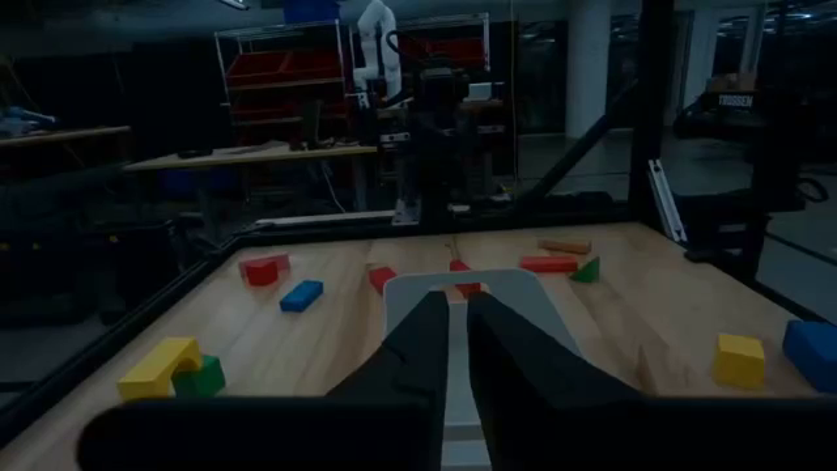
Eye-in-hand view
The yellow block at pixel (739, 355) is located 34 cm from the end effector's fingertips.
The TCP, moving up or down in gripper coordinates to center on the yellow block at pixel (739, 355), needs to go 15 cm down.
